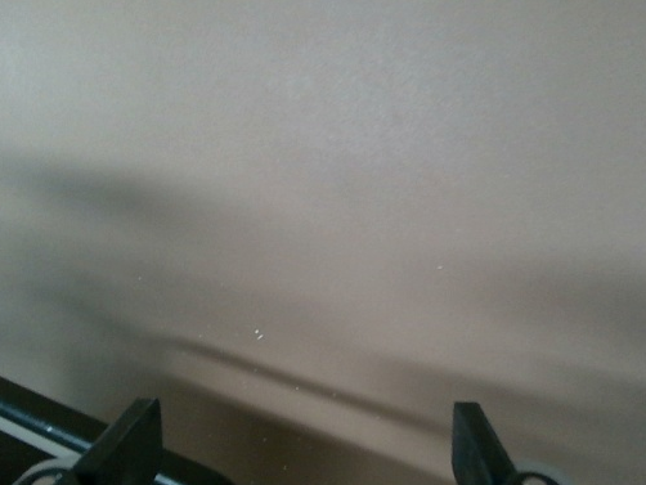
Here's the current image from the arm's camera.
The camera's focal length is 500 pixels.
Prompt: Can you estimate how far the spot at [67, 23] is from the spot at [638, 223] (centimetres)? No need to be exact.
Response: ~39 centimetres

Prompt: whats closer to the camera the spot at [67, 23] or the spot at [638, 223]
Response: The spot at [638, 223].

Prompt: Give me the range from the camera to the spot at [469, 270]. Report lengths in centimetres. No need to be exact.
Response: Depth: 27 centimetres.

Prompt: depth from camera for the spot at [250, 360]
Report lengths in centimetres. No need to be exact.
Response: Looks like 33 centimetres.

